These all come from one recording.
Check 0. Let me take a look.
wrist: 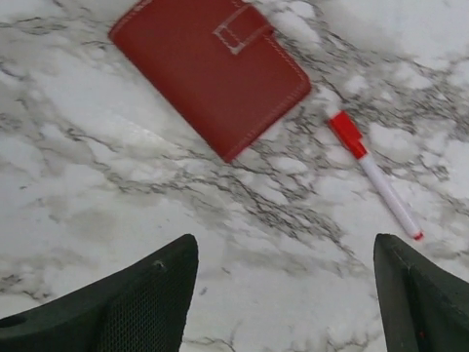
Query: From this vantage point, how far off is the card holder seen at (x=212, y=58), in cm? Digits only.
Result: 25.9
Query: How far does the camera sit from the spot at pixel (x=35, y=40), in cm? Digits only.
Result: 28.1
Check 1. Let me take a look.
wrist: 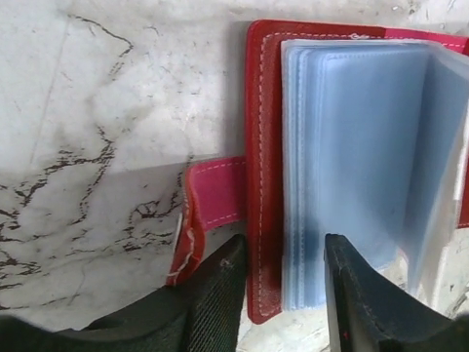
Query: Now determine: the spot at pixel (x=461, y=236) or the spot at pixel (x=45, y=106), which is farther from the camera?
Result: spot at pixel (x=461, y=236)
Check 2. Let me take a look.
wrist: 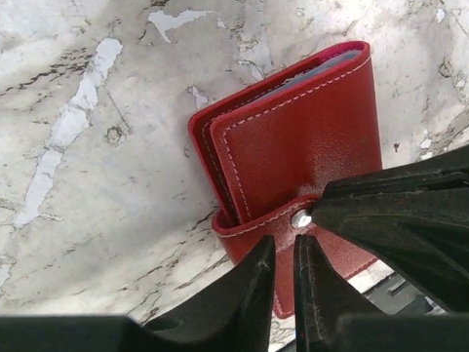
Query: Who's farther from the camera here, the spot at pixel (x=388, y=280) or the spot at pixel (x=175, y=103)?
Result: spot at pixel (x=388, y=280)
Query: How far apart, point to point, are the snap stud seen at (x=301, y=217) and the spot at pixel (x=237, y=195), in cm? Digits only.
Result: 2.9
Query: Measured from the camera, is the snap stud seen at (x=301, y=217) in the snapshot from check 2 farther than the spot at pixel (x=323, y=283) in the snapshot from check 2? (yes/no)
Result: yes
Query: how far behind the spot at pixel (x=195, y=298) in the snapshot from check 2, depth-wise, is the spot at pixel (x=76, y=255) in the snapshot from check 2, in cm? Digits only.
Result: 6.0
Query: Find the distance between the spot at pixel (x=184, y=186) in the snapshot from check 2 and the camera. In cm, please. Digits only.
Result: 16.1
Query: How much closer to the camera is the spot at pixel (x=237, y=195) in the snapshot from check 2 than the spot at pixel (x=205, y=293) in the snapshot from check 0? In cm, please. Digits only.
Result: 13.1
